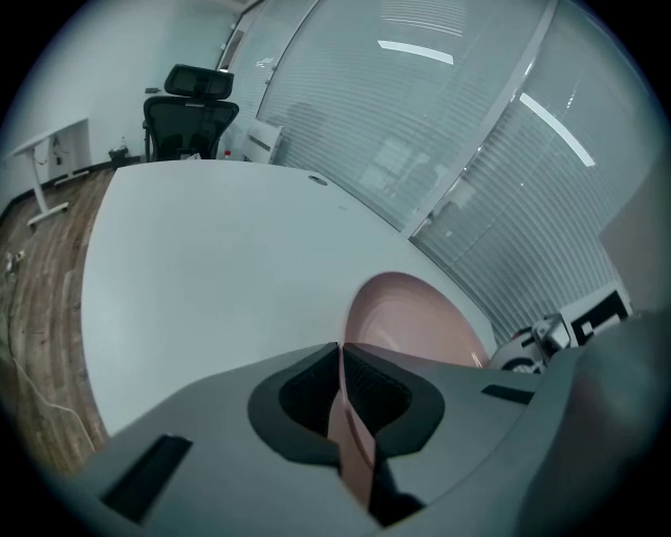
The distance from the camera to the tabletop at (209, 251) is 13.5 centimeters.
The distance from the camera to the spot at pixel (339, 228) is 29.4 centimeters.
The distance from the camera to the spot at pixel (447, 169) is 33.6 centimeters.
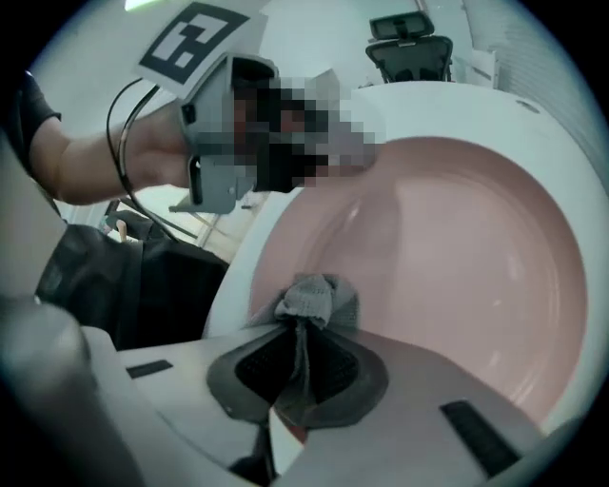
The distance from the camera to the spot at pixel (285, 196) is 20.6 centimeters.
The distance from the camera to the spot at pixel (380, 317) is 9.6 centimeters.
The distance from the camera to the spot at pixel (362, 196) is 13.8 centimeters.
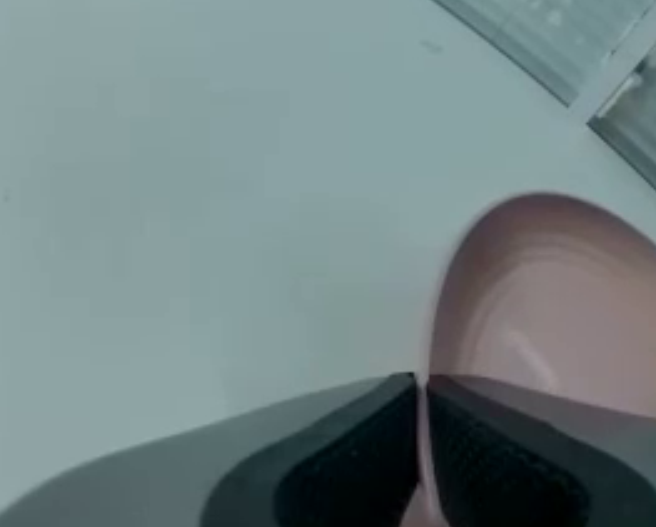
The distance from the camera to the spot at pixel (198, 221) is 15.0 centimeters.
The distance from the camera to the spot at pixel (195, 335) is 12.8 centimeters.
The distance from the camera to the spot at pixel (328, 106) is 21.8 centimeters.
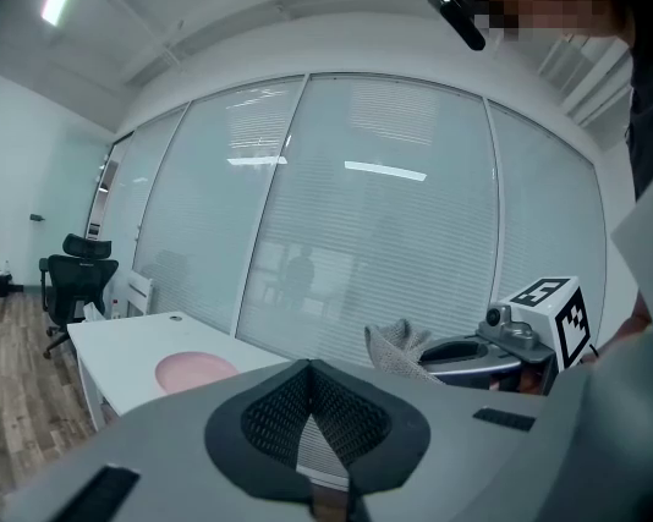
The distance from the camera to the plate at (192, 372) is 44.2 centimeters.
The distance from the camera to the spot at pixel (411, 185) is 78.1 centimeters.
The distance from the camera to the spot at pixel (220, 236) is 88.0 centimeters.
